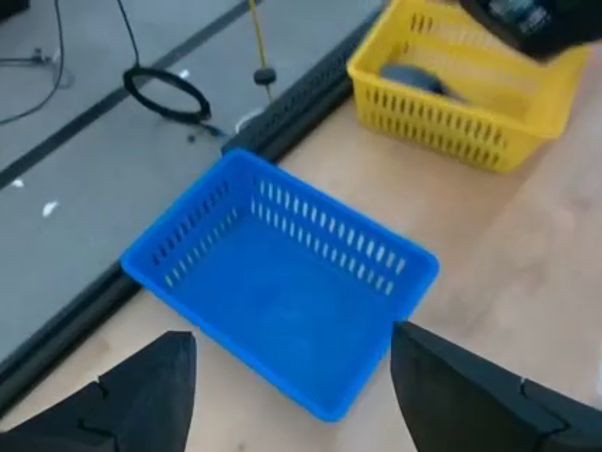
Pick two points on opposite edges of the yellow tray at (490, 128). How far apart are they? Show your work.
True size ~ 15.2 cm
Edges: (356, 51), (565, 117)
Apparent size = sqrt((565 - 356)**2 + (117 - 51)**2) = 219 px
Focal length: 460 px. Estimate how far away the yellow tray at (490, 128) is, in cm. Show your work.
Distance = focal length * true size / apparent size = 460 * 15.2 / 219 = 31.9 cm
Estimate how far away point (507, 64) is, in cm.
37.5
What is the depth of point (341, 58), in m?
0.413
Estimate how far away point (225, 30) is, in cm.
183.2
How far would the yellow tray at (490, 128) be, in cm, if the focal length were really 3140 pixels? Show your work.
Distance = focal length * true size / apparent size = 3140 * 15.2 / 219 = 217.9 cm
